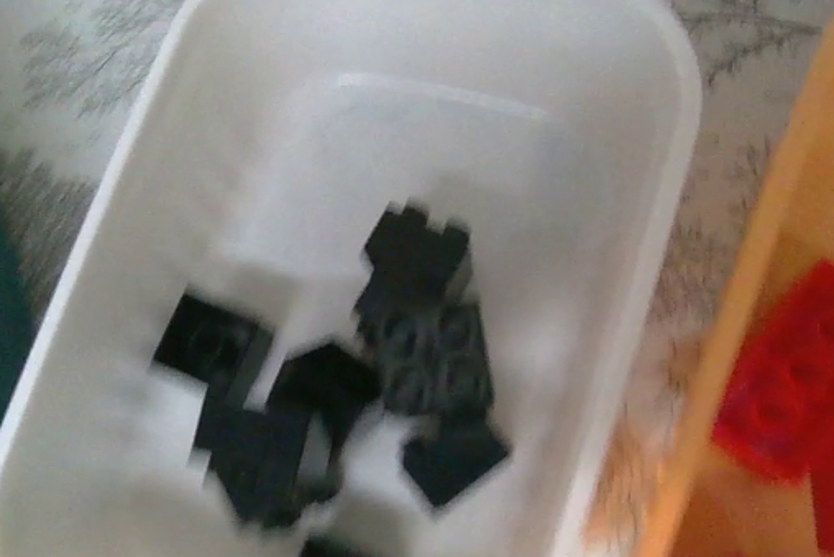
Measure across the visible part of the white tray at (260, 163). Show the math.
Real span ≈ 16.3 cm
Edges: (78, 244), (609, 431)
Span in the image = √((609 - 78)² + (431 - 244)²) = 563 px
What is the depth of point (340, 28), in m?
0.23
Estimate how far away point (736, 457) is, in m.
0.20
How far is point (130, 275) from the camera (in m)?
0.21
